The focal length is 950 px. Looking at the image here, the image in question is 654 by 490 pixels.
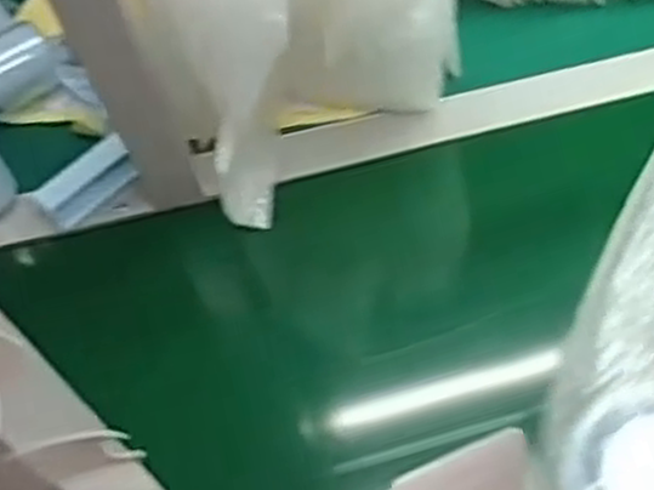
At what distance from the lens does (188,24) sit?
59.0 centimetres

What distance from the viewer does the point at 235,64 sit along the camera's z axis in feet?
1.994

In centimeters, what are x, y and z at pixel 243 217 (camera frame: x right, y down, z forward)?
(-5.9, -2.2, 73.6)

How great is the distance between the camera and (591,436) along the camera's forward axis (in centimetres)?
30.7

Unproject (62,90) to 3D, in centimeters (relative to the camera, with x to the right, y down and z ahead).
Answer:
(-20.2, -12.4, 78.6)

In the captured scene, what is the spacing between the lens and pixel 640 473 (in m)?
0.295

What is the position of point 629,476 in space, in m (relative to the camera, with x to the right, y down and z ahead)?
(0.098, 0.074, 0.296)

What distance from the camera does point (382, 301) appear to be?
3.141ft

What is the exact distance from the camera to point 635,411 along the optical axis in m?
0.303

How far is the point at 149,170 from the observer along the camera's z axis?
0.705m

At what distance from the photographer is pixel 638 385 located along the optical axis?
1.005ft

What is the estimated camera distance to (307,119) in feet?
2.516
